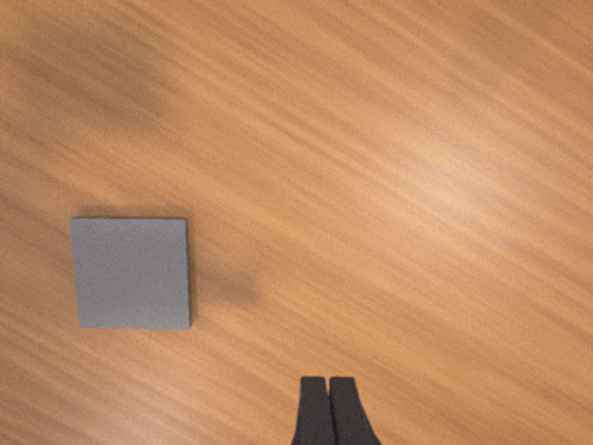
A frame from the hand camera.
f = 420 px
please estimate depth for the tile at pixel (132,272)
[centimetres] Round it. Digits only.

20

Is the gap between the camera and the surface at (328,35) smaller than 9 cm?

No.

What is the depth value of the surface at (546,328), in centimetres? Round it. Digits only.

20

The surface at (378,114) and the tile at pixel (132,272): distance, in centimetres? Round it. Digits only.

13

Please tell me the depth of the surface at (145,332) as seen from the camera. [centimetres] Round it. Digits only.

21

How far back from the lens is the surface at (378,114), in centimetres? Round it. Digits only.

19

